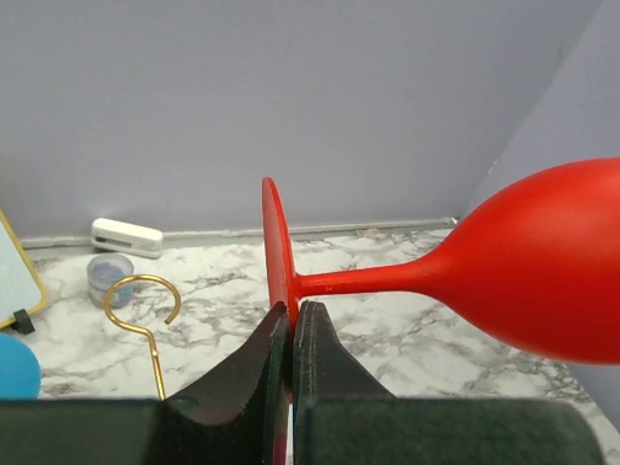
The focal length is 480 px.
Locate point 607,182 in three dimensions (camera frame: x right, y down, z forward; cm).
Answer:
(9.7, -1.6, 15.5)

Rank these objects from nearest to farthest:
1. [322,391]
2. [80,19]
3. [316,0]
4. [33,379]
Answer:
[322,391]
[33,379]
[80,19]
[316,0]

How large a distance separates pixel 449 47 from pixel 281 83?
0.283 metres

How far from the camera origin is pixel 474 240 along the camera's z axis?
0.165 metres

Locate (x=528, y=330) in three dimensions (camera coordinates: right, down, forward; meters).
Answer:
(0.074, 0.033, 0.160)

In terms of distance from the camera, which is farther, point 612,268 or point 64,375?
point 64,375

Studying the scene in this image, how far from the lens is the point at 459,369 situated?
2.530 ft

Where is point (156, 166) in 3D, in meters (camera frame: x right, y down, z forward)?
(-0.225, -0.097, 0.718)

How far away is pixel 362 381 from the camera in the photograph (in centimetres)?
8.3

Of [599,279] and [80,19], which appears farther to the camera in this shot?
[80,19]

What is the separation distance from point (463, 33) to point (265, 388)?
0.795 metres

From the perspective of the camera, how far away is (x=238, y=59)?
65.2 centimetres

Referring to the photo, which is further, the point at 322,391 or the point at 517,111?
the point at 517,111

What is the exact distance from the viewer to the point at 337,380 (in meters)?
0.084

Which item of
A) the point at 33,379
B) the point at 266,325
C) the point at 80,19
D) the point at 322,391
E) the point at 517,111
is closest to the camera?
the point at 322,391

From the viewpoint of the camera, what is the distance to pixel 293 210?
2.933 ft

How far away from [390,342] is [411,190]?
0.347 m

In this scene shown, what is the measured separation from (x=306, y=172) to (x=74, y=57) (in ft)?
1.289

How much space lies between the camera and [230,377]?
8.7 cm

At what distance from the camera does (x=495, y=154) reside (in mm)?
1005

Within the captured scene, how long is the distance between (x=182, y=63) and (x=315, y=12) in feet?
0.612

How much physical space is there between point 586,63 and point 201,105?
0.672 metres

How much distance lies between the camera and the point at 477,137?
946 mm
